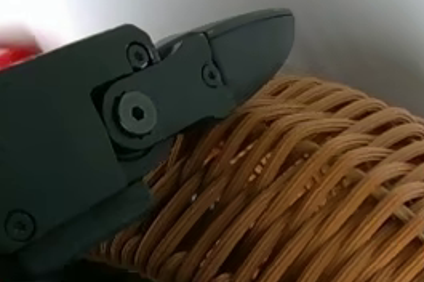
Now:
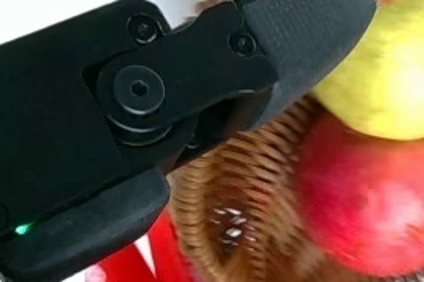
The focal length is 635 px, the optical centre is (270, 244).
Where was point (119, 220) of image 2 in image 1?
on the gripper
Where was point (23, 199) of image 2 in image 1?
on the gripper
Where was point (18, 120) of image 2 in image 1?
on the gripper
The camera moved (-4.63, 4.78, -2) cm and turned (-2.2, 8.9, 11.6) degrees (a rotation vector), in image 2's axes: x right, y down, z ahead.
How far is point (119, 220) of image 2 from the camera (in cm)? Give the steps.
In image 1: it moves with the camera, so can't triangulate
Depth by eye ≈ 8.2 cm
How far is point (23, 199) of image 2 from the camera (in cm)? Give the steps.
In image 1: it moves with the camera, so can't triangulate
Depth by eye ≈ 7.4 cm
